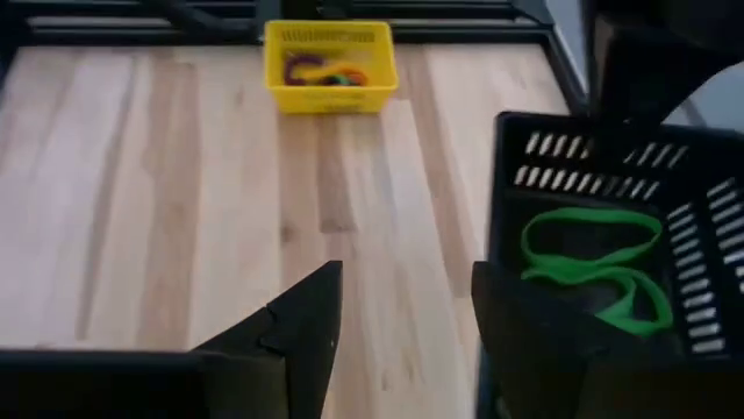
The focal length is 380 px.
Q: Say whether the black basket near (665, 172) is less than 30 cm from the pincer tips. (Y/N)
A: Y.
